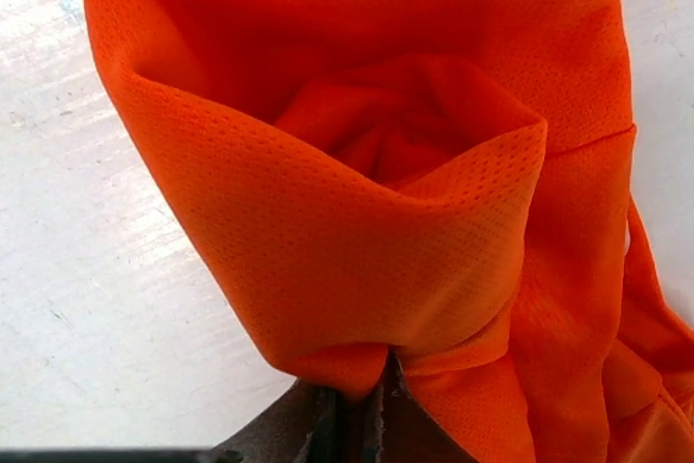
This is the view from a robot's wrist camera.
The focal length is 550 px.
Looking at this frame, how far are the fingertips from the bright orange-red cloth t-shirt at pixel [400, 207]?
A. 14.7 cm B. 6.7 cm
B
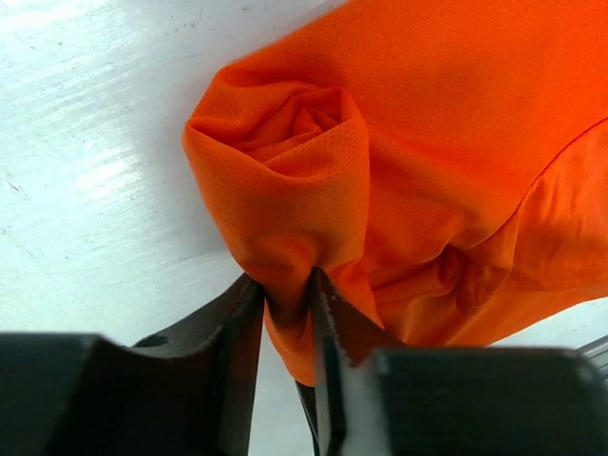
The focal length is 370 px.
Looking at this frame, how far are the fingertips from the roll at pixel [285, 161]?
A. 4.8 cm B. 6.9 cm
A
